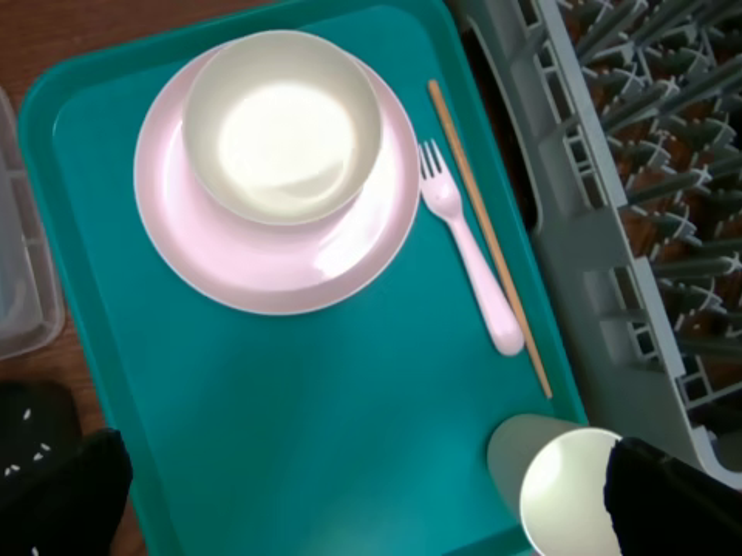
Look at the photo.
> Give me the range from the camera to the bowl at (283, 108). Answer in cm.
It's about 34.4 centimetres away.
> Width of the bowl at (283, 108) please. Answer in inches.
I'd put it at 5.0 inches.
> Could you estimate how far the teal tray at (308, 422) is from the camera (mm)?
The teal tray at (308, 422) sits about 343 millimetres away.
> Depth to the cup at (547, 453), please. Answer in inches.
It's 10.7 inches away.
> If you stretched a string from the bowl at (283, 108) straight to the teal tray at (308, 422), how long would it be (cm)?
~21.5 centimetres
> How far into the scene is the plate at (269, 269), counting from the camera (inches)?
Somewhere near 13.4 inches.
